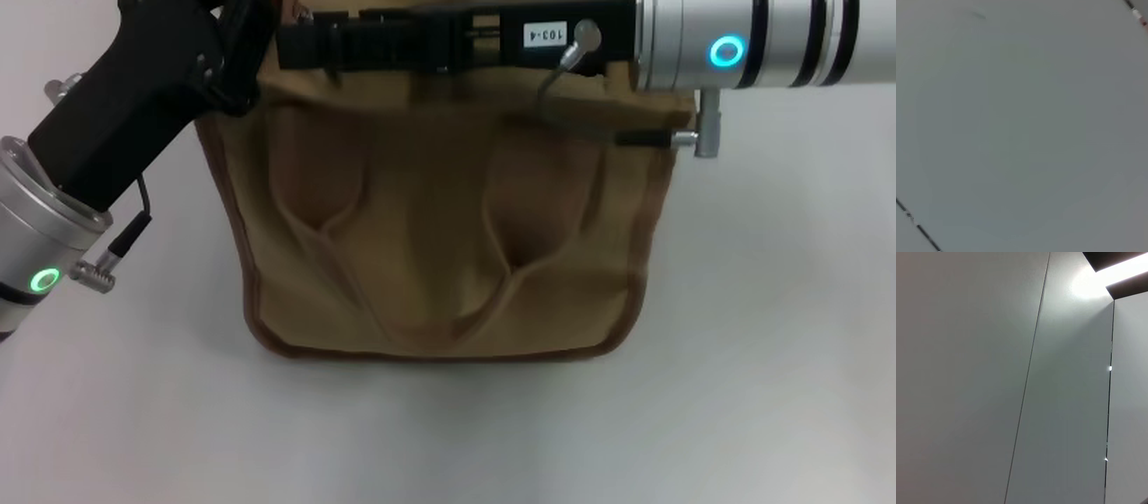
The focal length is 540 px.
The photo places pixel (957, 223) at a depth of 716 millimetres.
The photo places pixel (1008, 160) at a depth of 726 millimetres.
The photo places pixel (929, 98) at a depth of 703 millimetres.
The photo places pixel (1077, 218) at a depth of 745 millimetres.
